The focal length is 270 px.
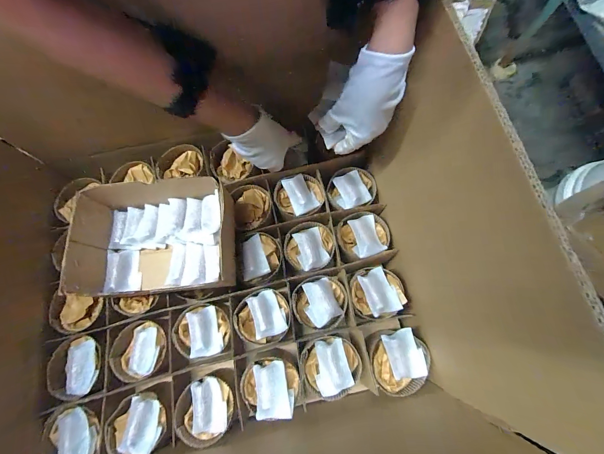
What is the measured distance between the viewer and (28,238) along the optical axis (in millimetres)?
451

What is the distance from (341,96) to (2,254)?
0.543 metres

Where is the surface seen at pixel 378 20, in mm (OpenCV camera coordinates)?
(75, -202, 266)

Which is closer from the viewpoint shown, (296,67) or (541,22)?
(296,67)

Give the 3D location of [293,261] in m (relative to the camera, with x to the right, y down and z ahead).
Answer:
(-0.015, 0.059, 0.459)

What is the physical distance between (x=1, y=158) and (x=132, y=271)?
26.1 cm

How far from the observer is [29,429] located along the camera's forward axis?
1.265ft

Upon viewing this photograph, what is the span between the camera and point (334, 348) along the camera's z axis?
410 millimetres

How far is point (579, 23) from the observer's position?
988 mm

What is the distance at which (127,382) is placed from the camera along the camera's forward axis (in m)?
0.416

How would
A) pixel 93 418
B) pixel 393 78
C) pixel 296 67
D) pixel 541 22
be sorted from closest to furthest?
pixel 393 78, pixel 296 67, pixel 93 418, pixel 541 22

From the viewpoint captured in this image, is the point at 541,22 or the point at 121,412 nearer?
the point at 121,412

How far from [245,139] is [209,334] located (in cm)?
30.4

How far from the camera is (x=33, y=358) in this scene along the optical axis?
0.418 m

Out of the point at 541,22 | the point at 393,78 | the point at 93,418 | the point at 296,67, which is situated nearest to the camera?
the point at 393,78

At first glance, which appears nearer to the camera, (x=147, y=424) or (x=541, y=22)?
(x=147, y=424)

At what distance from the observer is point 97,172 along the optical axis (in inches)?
19.73

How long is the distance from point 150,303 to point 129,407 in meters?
0.153

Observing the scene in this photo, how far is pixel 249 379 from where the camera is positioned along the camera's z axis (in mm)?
416

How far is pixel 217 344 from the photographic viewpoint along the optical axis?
42.0 cm

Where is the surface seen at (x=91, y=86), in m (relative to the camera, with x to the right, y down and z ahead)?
(-0.349, -0.233, 0.451)

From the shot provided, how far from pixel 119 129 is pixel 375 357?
594mm

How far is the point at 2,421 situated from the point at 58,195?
33.4 cm
